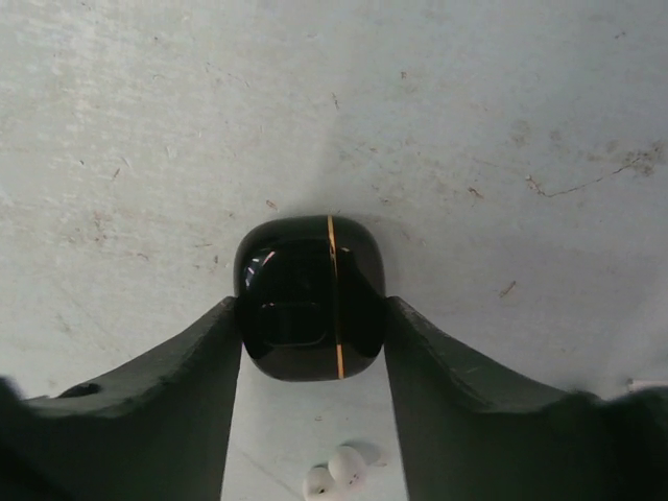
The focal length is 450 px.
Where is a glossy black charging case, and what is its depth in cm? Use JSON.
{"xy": [309, 282], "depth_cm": 12.7}
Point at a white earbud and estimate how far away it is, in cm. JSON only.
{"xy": [334, 472], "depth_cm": 16.8}
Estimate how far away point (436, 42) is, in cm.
12.1
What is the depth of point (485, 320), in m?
0.157
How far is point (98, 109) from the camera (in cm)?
12.5
